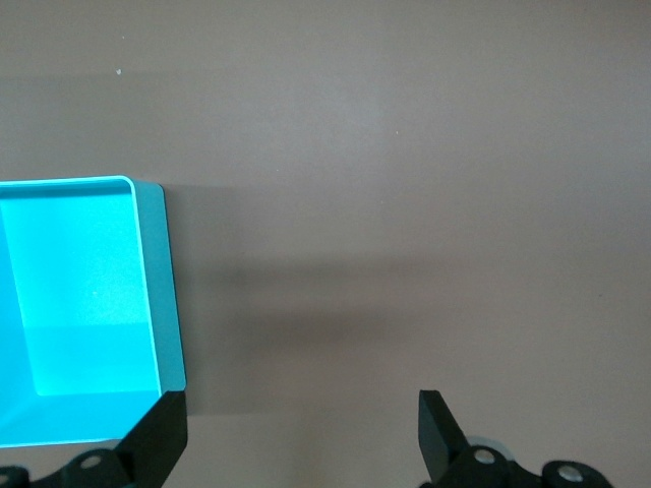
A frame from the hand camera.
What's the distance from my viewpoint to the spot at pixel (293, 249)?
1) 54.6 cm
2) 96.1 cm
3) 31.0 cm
1
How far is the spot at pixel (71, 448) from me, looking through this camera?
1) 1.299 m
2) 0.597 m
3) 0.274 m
2
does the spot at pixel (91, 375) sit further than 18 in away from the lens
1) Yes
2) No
1
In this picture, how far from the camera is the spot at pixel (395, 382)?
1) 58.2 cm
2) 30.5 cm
1
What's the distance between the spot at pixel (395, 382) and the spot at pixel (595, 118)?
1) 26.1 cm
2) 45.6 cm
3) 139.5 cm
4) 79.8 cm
2
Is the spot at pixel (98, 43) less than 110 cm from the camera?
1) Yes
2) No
1
